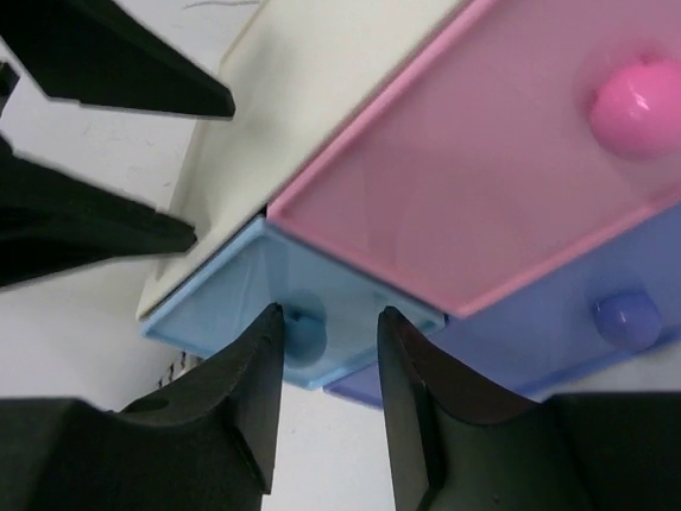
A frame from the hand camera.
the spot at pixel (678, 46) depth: 8.5 cm
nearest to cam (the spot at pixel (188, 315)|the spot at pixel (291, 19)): the spot at pixel (188, 315)
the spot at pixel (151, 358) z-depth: 59.9 cm
